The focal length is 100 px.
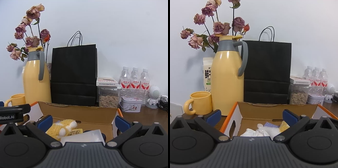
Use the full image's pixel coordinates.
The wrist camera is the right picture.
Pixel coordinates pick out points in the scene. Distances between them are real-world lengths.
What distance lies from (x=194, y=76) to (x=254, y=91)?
1.520ft

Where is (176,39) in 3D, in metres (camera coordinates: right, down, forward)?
(-0.657, -0.382, 0.558)

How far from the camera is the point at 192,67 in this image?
1.954ft

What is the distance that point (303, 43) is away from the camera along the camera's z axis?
1.731 feet

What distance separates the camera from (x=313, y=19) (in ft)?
1.573

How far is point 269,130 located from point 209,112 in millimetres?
270

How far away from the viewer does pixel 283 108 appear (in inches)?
12.96

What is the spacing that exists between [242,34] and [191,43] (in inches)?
8.93

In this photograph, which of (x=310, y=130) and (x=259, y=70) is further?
(x=259, y=70)

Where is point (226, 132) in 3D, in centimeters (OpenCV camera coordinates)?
(-6.0, 10.4, 18.5)

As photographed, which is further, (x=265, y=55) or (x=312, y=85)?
(x=312, y=85)

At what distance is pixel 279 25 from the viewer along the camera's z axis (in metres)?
0.515

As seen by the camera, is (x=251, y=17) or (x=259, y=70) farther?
(x=251, y=17)

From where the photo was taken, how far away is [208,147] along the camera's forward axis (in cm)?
4.5

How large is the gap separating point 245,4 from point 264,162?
0.740 metres

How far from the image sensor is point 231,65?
331 mm

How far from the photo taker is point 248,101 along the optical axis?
493 millimetres
